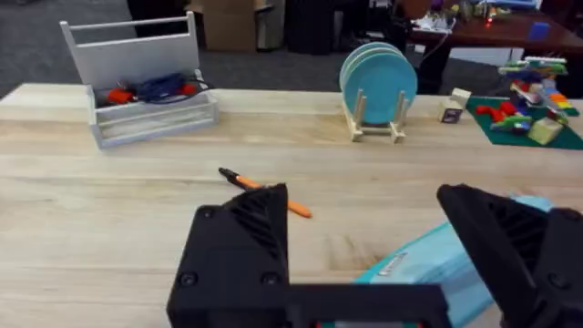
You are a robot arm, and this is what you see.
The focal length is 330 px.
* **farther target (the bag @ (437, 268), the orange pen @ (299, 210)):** The orange pen.
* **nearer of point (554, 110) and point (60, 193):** Point (60, 193).
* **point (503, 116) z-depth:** 57.9 cm.
